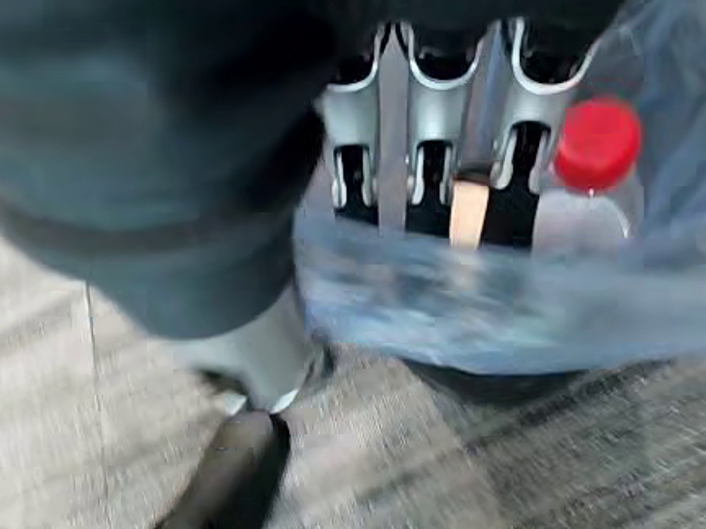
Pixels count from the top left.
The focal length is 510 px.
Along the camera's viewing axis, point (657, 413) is 475 mm out.
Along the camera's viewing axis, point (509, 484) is 485 mm out.
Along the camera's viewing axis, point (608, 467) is 470 mm out.
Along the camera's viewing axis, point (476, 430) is 510 mm out.
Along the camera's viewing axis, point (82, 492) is 565 mm out.
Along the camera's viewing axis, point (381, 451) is 523 mm out.
